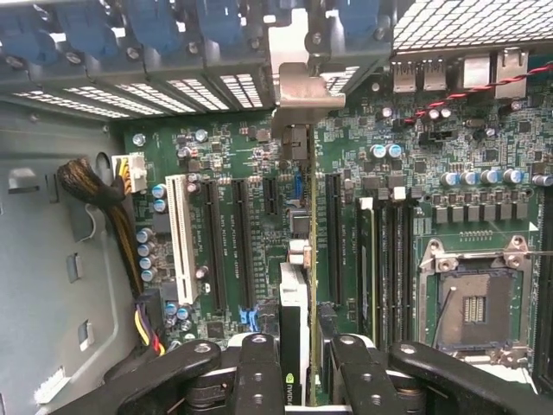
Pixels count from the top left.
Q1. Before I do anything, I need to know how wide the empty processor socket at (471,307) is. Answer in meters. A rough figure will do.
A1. Roughly 0.05 m.

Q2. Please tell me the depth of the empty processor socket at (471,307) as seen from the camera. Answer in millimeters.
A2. The camera is 235 mm from the empty processor socket at (471,307).

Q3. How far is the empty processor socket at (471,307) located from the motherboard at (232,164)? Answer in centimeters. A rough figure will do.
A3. Roughly 19 cm in a straight line.

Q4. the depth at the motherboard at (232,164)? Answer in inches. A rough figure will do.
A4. 9 in from the camera.

